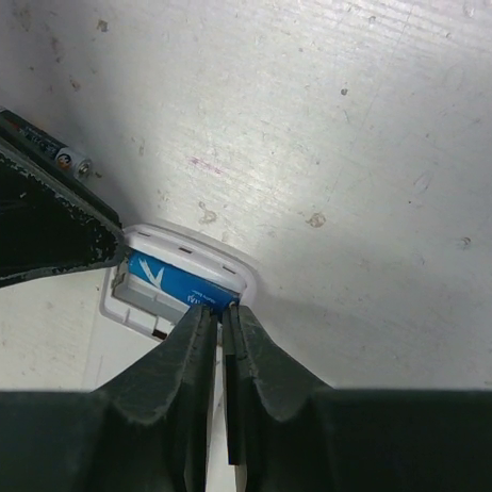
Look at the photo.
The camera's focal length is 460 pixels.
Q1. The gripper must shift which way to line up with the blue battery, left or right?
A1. left

